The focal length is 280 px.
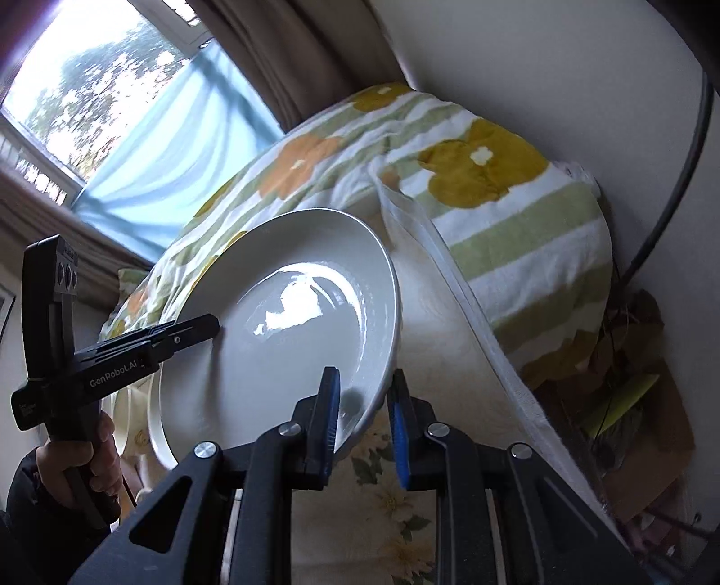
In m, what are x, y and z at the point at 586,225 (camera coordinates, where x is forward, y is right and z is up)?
(0.320, 0.365, 0.128)

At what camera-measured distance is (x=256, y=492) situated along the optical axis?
52 mm

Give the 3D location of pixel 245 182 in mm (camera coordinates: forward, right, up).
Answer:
(886, -426, 454)

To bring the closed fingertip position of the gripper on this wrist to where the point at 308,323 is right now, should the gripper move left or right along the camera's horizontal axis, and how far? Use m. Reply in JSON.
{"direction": "left", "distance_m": 0.034}

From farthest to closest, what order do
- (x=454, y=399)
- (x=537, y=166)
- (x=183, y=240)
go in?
(x=183, y=240) → (x=537, y=166) → (x=454, y=399)

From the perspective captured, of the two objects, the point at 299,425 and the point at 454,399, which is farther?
the point at 454,399

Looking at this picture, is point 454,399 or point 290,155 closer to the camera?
point 454,399

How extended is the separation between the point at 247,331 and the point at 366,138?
688mm

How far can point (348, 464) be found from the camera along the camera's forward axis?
17.6 cm

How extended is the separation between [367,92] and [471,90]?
0.38 meters

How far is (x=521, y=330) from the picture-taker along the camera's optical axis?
368mm

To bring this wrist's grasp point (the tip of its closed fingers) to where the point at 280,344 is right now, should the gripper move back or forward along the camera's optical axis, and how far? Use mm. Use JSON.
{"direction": "forward", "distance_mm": 48}

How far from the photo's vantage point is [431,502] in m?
0.14

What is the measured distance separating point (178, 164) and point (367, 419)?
5.013 ft

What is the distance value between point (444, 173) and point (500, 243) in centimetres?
20.5

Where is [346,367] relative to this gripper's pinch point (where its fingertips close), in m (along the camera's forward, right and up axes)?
(0.018, -0.009, 0.003)

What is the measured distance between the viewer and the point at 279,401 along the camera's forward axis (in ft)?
0.53

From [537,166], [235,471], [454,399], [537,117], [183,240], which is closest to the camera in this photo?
[235,471]

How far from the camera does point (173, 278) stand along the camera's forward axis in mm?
880

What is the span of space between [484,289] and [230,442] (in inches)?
14.34

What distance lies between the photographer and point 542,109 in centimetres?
44.1

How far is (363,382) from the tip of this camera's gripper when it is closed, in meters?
0.007

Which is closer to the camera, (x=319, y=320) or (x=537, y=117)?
(x=319, y=320)

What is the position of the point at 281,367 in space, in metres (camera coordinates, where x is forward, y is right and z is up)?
(0.171, -0.051, -0.040)

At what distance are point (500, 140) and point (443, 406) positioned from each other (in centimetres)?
55.0

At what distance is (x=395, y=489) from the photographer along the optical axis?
154mm

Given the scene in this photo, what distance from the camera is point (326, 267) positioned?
0.563ft
